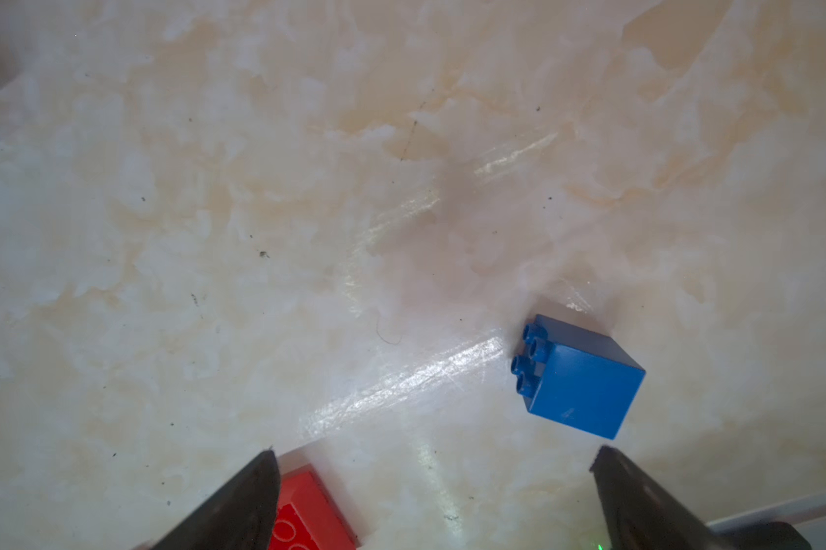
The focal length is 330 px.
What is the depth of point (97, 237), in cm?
16.5
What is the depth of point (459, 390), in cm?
17.2
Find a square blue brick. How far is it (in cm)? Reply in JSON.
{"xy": [581, 378], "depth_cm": 13.5}
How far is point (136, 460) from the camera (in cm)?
19.6
